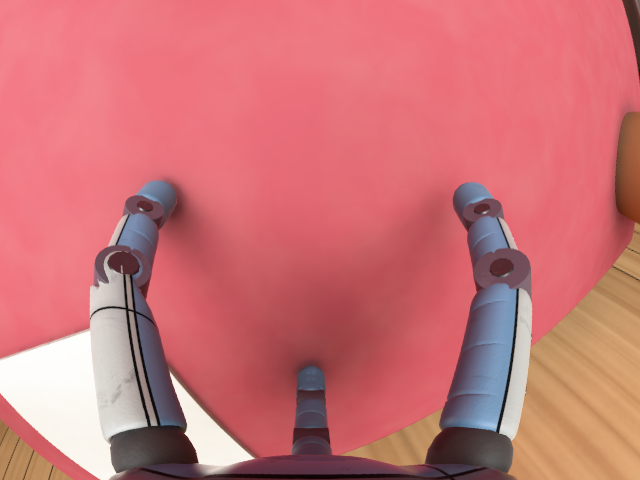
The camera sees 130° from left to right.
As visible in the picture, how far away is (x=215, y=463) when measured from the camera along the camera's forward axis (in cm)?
19.2

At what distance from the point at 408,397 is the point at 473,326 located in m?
0.210

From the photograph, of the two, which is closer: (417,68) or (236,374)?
(417,68)

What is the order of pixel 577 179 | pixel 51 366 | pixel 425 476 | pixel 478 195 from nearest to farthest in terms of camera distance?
pixel 425 476, pixel 478 195, pixel 51 366, pixel 577 179

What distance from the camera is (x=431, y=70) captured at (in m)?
0.130

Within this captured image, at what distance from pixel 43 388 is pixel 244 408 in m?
0.177

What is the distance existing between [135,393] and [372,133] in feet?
0.463

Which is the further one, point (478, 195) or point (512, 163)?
point (512, 163)

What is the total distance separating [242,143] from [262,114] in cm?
1.6

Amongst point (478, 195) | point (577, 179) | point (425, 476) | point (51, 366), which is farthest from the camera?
point (577, 179)

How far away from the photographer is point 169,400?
1.81 inches

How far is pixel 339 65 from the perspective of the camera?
119 mm

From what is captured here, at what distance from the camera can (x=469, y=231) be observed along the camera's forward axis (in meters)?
0.092

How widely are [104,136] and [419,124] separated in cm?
16.4

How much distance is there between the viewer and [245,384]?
17.0 cm

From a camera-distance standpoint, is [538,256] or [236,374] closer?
[236,374]

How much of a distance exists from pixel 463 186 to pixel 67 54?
20.6 cm

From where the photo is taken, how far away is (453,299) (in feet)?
0.629

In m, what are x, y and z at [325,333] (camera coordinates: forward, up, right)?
(0.170, -0.059, 0.003)

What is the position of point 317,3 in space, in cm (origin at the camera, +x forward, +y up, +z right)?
(10.5, 11.7, -0.1)

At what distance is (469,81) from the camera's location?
13.7 centimetres

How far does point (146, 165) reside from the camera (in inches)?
4.42

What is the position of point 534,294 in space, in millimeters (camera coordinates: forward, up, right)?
(230, -57, 223)
